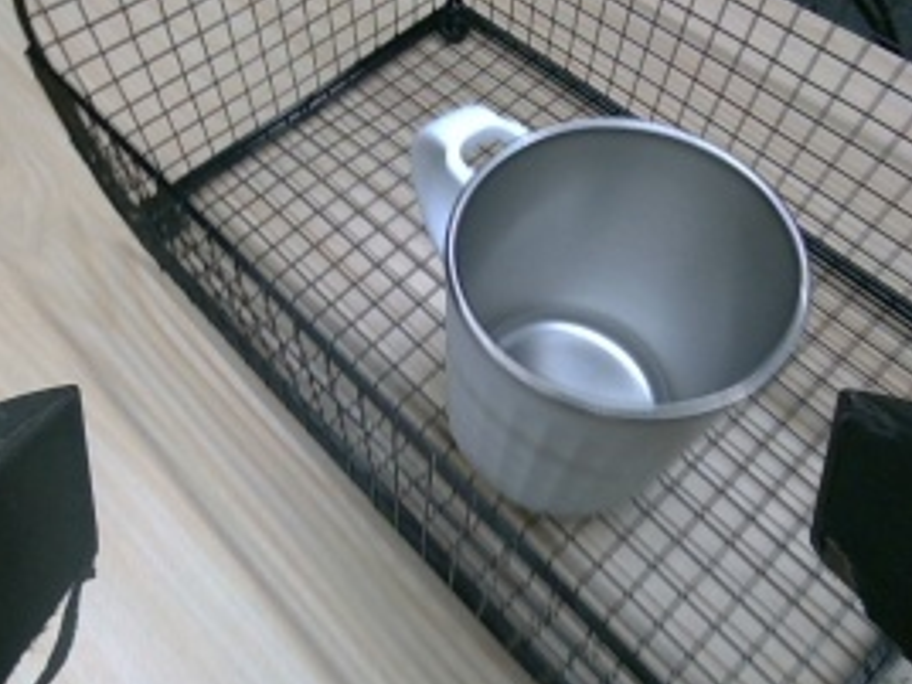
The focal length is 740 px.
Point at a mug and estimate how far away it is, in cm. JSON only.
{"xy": [621, 246], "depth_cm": 24.3}
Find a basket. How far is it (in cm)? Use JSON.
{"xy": [246, 79], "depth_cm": 36.8}
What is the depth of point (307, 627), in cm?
25.0
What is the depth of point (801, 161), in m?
0.325
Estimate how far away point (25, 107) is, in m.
0.373
